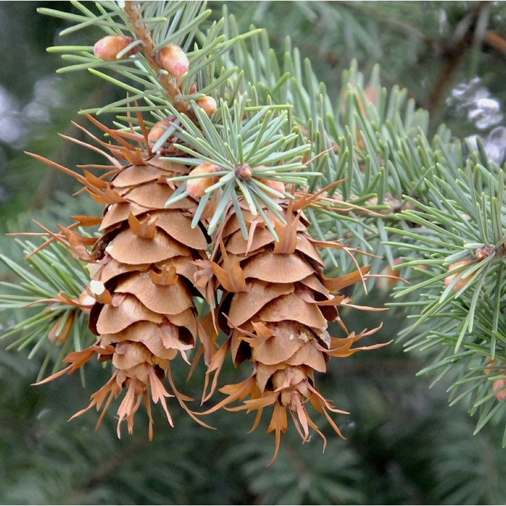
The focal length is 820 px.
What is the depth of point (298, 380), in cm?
18.5
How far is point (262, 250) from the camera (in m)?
0.19
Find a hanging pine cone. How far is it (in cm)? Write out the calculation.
Pixel: (137, 276)
Edges: (132, 133), (150, 436)
Apparent span = sqrt((150 - 132)**2 + (436 - 133)**2) = 304 px
True span ~ 6.9 cm
Distance = focal length * true span / apparent span = 820 * 6.9 / 304 = 18.6 cm
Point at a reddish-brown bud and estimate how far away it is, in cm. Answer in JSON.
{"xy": [113, 46], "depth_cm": 18.0}
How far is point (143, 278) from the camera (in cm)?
18.5
